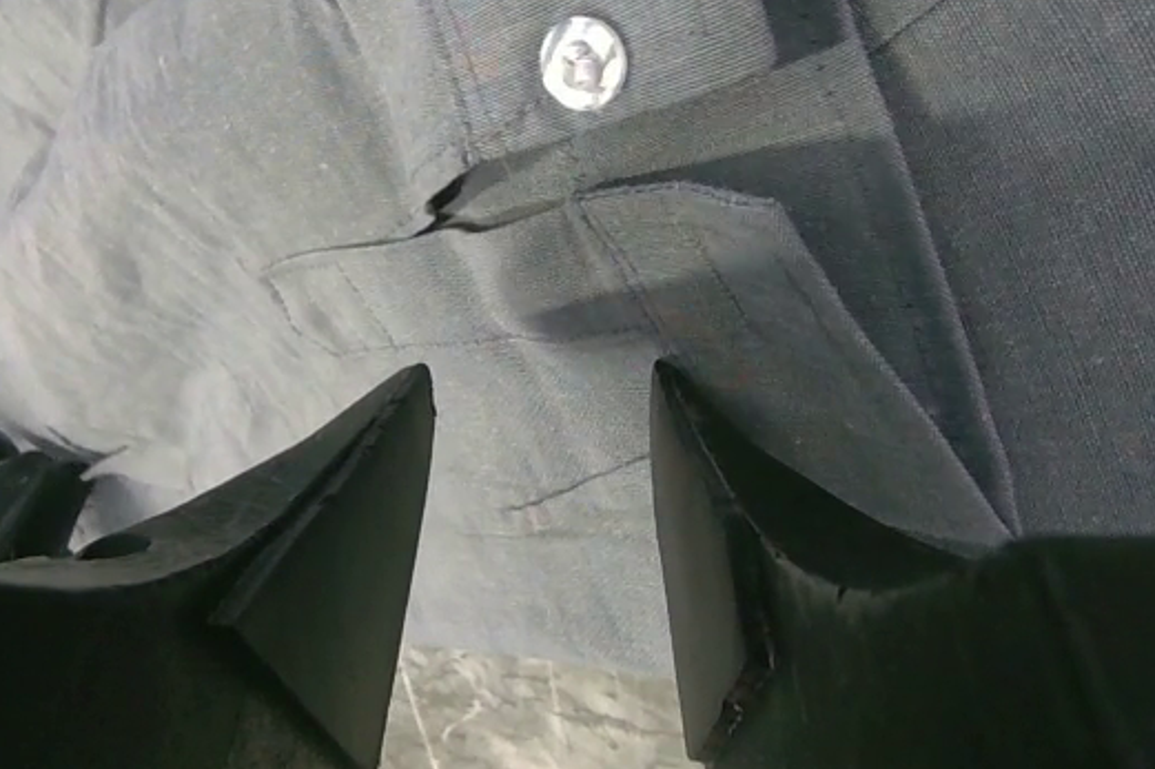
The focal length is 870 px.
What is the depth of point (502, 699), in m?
0.247
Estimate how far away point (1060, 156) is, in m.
0.092
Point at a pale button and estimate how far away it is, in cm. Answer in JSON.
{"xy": [581, 60], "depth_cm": 11.8}
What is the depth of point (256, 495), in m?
0.090
